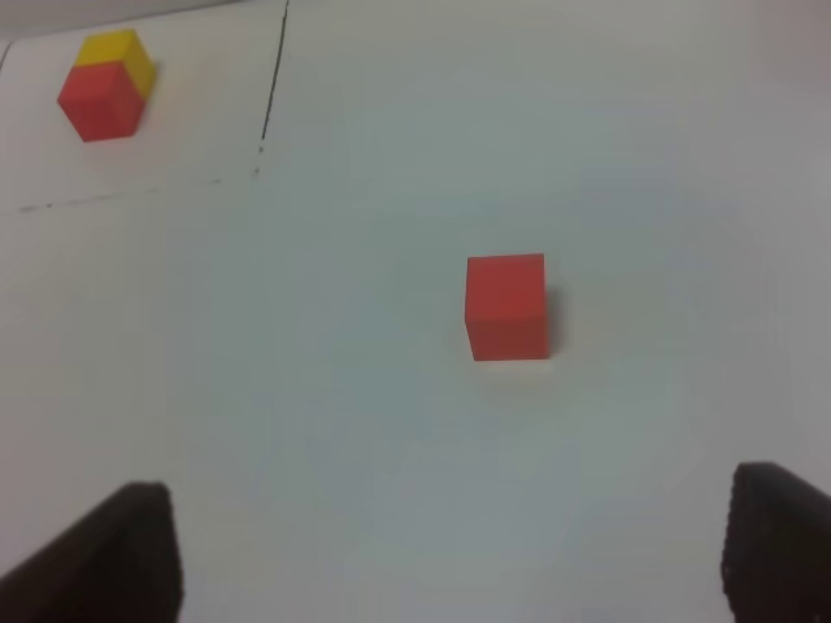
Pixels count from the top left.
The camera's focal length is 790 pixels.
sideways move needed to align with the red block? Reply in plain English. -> Around 5.0 cm to the right.
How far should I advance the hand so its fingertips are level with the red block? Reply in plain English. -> About 26.5 cm.
